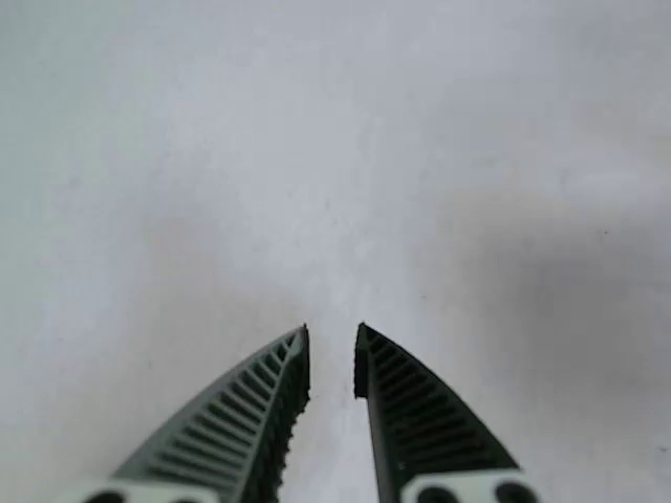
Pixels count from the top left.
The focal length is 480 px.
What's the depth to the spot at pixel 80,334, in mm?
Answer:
181 millimeters, roughly.
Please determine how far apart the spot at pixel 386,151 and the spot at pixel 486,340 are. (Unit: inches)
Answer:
Straight line: 3.3 inches.
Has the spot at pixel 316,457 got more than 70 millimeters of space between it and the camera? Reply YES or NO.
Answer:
YES
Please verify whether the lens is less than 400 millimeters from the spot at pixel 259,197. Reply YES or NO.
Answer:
YES
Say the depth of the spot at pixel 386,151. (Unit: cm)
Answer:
The spot at pixel 386,151 sits about 19.4 centimeters away.
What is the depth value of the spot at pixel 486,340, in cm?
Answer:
Around 16.5 centimeters.
